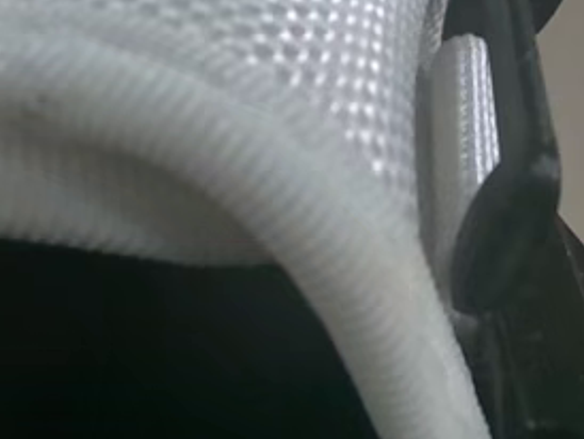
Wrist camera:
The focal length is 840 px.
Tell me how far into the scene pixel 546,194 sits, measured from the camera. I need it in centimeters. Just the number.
6.0
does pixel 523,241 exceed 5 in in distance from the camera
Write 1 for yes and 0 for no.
0
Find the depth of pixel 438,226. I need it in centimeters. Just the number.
6.0
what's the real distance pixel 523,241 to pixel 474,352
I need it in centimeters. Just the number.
0.9
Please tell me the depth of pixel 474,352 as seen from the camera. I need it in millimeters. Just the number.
62
